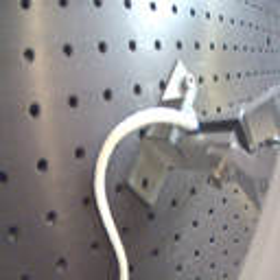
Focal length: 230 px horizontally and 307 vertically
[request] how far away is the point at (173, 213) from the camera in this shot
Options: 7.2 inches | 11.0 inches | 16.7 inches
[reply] 7.2 inches
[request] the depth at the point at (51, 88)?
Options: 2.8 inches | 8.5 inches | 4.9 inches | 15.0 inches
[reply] 4.9 inches
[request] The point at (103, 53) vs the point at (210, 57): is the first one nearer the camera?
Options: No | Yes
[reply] Yes
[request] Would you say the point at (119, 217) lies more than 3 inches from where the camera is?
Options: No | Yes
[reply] Yes
